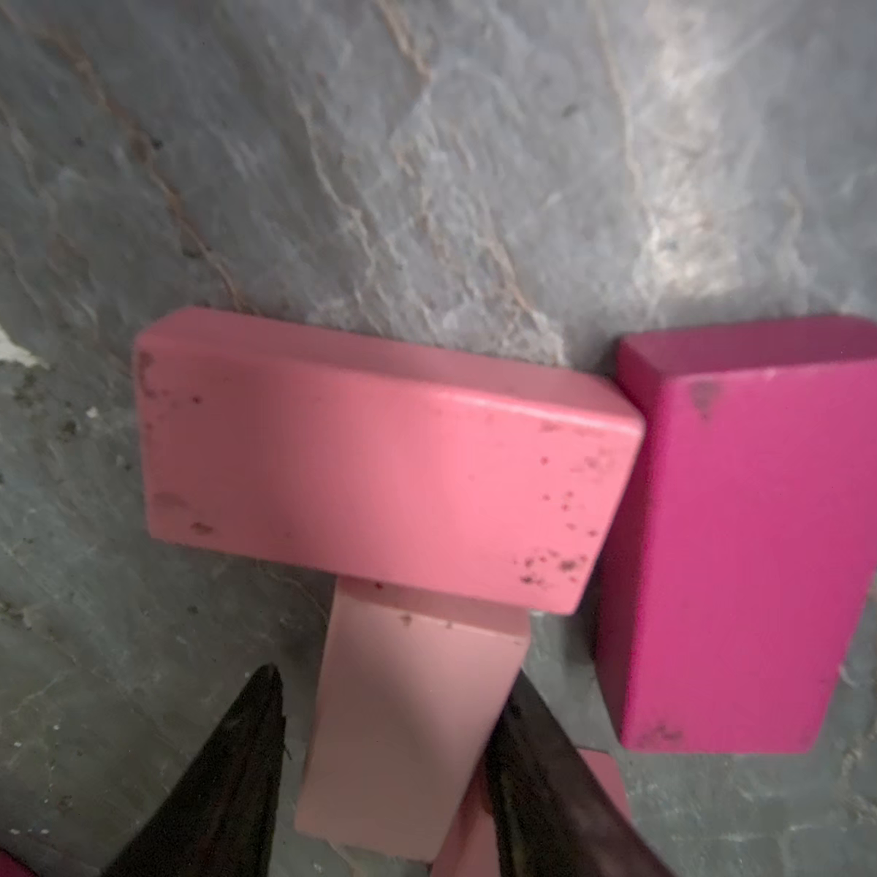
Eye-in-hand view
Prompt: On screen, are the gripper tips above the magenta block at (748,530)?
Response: No.

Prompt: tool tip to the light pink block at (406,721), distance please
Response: It's 2.0 cm.

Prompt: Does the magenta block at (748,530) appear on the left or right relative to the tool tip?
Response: Right!

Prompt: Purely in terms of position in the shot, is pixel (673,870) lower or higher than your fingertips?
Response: Pixel (673,870) is lower in the shot.

